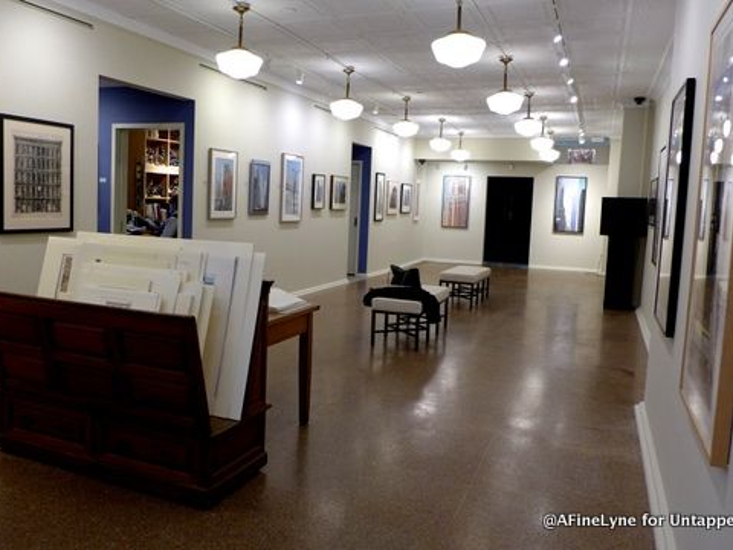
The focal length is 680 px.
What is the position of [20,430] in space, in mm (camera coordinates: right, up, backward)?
(-1947, -873, -3710)

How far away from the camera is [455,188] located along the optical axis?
1780cm

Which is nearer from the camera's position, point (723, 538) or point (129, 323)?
point (723, 538)

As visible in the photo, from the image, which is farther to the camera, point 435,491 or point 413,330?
point 413,330

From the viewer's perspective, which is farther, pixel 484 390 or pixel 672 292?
pixel 484 390

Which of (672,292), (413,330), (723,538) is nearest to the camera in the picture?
(723,538)

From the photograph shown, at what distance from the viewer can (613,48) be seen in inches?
285

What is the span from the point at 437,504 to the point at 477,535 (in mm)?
330

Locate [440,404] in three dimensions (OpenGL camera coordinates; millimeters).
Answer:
(561, -984, -5189)

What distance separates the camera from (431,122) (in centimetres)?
1387

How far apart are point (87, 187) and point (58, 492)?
11.4 feet

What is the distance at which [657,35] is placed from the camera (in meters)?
6.74

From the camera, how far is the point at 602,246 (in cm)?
1631

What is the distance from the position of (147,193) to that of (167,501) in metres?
7.12

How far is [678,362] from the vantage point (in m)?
3.04

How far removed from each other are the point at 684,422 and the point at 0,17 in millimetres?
5310

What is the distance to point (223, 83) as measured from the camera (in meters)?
8.05

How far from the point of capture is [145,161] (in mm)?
9581

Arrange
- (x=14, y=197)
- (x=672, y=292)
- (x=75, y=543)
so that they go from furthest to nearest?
(x=14, y=197), (x=672, y=292), (x=75, y=543)

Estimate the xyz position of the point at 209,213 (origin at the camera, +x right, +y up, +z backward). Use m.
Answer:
(-1.88, 0.74, -8.01)

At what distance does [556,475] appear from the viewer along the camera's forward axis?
3.93 metres

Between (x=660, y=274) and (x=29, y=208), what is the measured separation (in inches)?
186

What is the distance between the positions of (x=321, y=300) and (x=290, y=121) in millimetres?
2676
